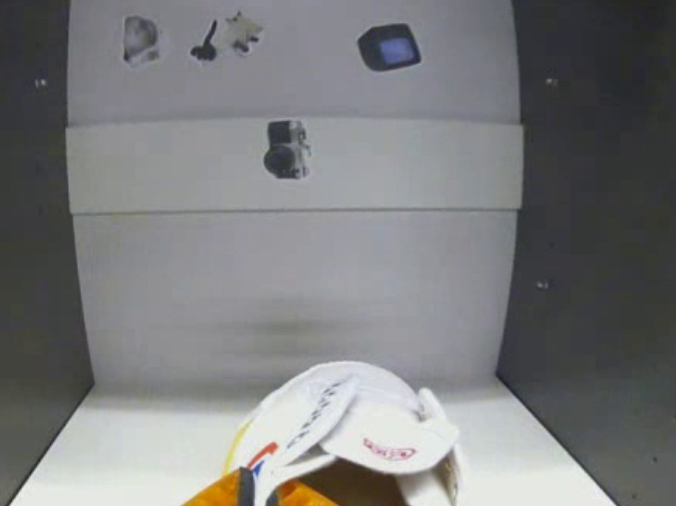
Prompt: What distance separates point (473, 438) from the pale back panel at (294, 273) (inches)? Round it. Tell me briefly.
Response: Roughly 7 inches.

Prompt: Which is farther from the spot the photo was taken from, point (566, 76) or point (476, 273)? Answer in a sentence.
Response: That's point (476, 273).

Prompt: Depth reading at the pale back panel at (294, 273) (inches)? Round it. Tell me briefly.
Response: Close to 15 inches.

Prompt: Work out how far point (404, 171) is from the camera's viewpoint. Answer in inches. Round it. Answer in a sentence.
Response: That's 15 inches.

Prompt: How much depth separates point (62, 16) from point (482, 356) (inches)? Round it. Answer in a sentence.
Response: My estimate is 5 inches.

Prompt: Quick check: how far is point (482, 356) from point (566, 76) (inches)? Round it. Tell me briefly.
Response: 10 inches or so.

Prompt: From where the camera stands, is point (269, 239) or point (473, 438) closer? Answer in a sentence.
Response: Point (473, 438) is in front.

